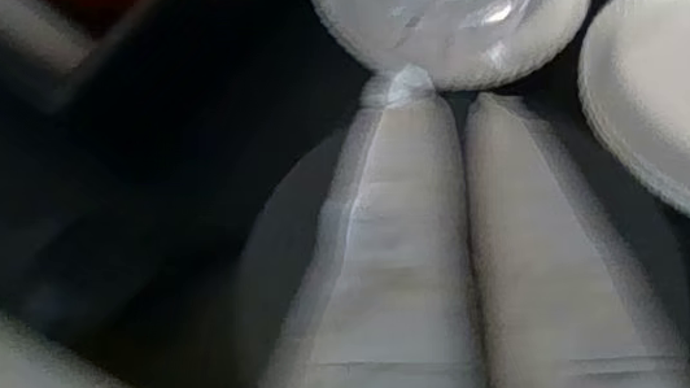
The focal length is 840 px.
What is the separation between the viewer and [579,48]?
285 millimetres

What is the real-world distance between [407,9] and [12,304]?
0.159 metres

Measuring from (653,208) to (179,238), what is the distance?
0.151 metres

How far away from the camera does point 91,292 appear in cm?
25.3

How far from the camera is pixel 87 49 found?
26.7cm

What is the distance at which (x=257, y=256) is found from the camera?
0.847 feet

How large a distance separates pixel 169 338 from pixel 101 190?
0.187ft

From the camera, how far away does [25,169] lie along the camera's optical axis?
0.952 ft

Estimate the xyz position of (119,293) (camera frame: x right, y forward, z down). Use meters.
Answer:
(-0.067, 0.254, 0.030)

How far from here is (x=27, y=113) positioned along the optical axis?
0.881 ft

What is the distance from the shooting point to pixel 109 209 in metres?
0.281

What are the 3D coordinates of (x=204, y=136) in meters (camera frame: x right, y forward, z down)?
(-0.048, 0.289, -0.020)

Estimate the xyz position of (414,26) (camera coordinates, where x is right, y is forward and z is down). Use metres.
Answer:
(0.023, 0.268, -0.054)

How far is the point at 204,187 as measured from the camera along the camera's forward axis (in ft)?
0.925

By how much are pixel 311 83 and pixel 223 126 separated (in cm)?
3.4

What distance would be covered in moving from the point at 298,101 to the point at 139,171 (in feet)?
0.194

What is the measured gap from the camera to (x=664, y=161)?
0.258 metres

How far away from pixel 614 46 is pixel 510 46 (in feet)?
0.120
